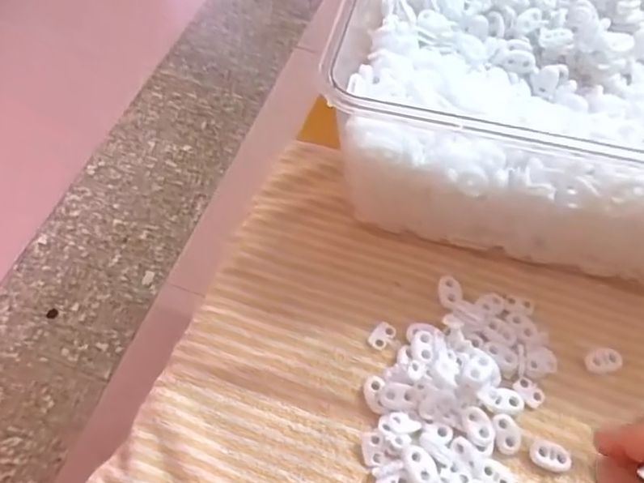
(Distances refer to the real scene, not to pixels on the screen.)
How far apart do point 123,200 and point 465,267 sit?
0.786 metres

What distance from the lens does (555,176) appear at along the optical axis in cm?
31.7

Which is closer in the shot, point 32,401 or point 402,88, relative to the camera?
point 402,88

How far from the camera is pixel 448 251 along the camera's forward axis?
15.45 inches

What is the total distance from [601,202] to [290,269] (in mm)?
190

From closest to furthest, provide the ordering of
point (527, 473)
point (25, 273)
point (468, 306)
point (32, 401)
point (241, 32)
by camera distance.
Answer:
1. point (527, 473)
2. point (468, 306)
3. point (32, 401)
4. point (25, 273)
5. point (241, 32)

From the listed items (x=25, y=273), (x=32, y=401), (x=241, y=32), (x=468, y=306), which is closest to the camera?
(x=468, y=306)

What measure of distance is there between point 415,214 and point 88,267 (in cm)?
74.6

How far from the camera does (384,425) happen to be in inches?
12.95

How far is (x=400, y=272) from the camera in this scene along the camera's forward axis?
0.389m

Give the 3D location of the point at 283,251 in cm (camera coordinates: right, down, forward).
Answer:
(-2.6, 0.7, 38.4)

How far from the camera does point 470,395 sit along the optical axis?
1.087 ft

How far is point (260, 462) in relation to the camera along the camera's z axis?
32.4cm

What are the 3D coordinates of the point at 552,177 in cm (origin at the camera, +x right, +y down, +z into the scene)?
(12.7, -3.5, 31.8)

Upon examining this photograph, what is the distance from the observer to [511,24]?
1.393 ft

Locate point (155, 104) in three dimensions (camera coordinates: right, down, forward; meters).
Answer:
(-0.331, -0.271, 1.149)

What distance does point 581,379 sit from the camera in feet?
1.156

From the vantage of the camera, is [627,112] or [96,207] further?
[96,207]

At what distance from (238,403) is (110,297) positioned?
0.656 m

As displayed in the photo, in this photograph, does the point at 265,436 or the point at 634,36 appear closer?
the point at 265,436

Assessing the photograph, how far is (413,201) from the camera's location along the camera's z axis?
13.92 inches

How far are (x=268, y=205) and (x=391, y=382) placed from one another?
6.00 inches
